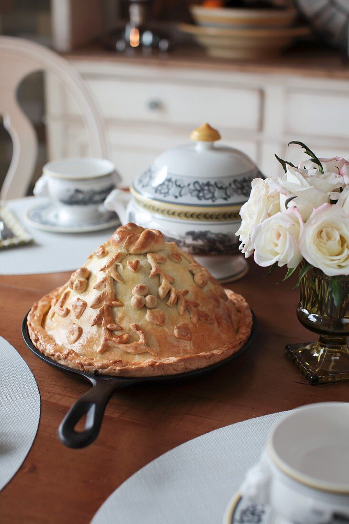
Input: How far off is the white ceramic tureen seen at [194, 200] from whoever took this picture (m)? Roughly is fine. Leave out the unit.
Output: 1.3
Input: closest to cam between the cast iron skillet seen at [105, 391] and the white saucer seen at [53, 225]?
Output: cast iron skillet
Input: What distance is there between the white saucer seen at [53, 225] and the golden pie crust seen at [139, 311] (m)? Roughly is fine. Leave out the unit.
Output: 0.5
Input: Give me the range from the camera to the tureen lid seen at [198, 174]. I need it in m. Roughly is fine. Leave out the unit.
Output: 1.4
Input: How much distance lies between the cast iron skillet seen at [105, 391] and the tureen lid seen at [198, 174], point to point (m)? Roughly is fine. Leave out the unit.
Output: 0.4
Input: So how much further back is the spot at [29, 157] than the spot at [170, 448], then (m)? Roughly is fine. Leave out the unit.
Output: 1.0
